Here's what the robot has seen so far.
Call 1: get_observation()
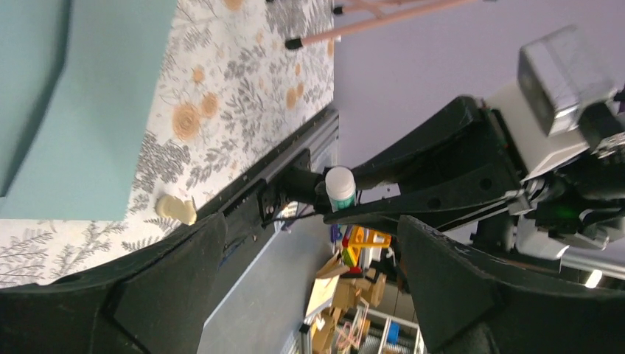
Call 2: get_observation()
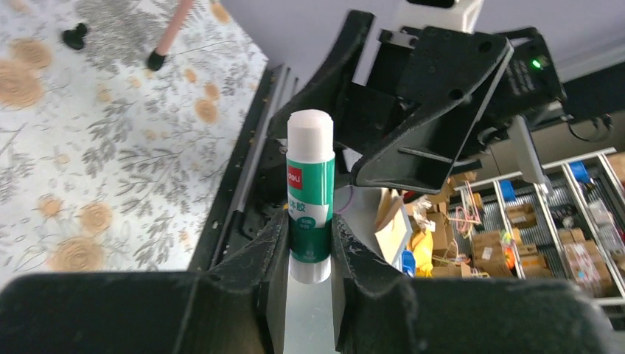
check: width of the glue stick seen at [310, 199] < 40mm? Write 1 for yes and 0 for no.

1

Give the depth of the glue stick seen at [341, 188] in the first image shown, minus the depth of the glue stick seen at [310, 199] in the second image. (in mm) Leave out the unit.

76

